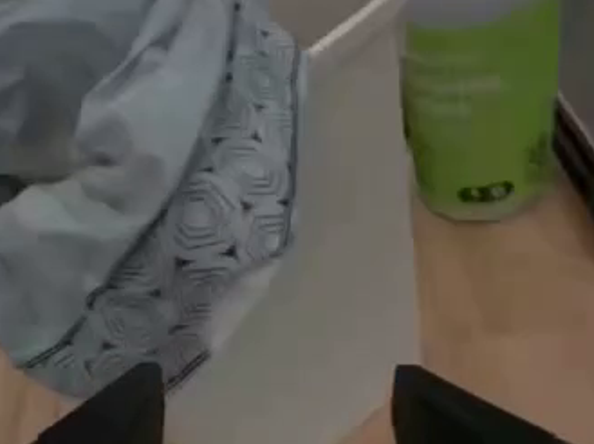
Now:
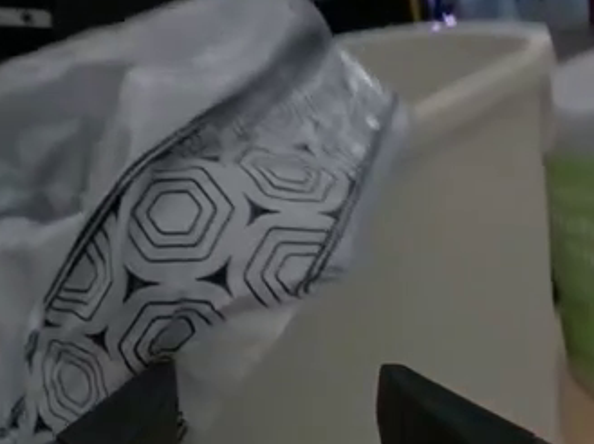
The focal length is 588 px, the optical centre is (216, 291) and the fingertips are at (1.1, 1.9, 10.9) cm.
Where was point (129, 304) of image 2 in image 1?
[177, 275]
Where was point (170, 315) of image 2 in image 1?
[202, 278]
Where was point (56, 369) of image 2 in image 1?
[116, 311]
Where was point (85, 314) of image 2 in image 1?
[143, 281]
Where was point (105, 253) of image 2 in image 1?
[156, 247]
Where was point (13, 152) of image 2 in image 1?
out of view
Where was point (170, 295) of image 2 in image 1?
[202, 266]
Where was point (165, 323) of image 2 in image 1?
[200, 284]
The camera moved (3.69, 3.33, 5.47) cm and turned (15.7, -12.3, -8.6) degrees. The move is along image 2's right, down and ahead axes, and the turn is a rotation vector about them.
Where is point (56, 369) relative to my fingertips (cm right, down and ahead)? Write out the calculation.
Same point in image 1: (116, 311)
Lens distortion: small
Corrected for the turn = (116, 311) rotated by (-15.7, 12.3, 8.6) degrees = (227, 470)
Disparity in x = 227 − 56 = 171 px
Pixels from centre = 227 − 216 = 11 px
Depth = (focal length × move right − pixels from centre × move ahead) ÷ disparity = (588 × 3.69 − 11 × 5.47) ÷ 171 = (2169.72 − 60.17) ÷ 171 = 2109.55 ÷ 171 = 12.3 cm
Right of the camera = (x − centre x) × depth ÷ focal length = (56 − 216) × 12.3 ÷ 588 = -3.3 cm
Down from the camera = (y − centre y) × depth ÷ focal length = (369 − 291) × 12.3 ÷ 588 = 1.6 cm
From the fingertips = (right, down, depth) − fingertips = (-3.3, 1.6, 12.3) − (1.1, 1.9, 10.9) = (-4.4, -0.3, 1.4) cm
Between the fingers? maybe
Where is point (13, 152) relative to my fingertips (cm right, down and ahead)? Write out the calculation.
Same point in image 1: out of view, so can't triangulate
Depth by eye ≈ 23.1 cm
Right of the camera = (x − centre x) × depth ÷ focal length = (13 − 216) × 23.1 ÷ 588 = -8.0 cm
Down from the camera = (y − centre y) × depth ÷ focal length = (152 − 291) × 23.1 ÷ 588 = -5.5 cm
From the fingertips = (right, down, depth) − fingertips = (-8.0, -5.5, 23.1) − (1.1, 1.9, 10.9) = (-9.1, -7.4, 12.2) cm
Between the fingers? no
